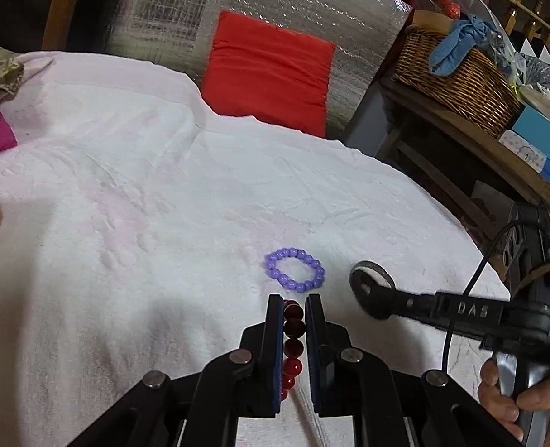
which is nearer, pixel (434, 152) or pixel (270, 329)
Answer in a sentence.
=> Pretty sure it's pixel (270, 329).
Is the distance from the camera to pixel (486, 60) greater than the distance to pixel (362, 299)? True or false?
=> true
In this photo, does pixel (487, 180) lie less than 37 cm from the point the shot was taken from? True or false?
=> false
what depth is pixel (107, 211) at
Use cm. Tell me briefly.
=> Close to 23.7 cm.
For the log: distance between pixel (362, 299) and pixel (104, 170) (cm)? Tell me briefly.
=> About 32.7 cm apart.
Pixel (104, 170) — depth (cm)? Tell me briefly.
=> Roughly 28.6 cm from the viewpoint.
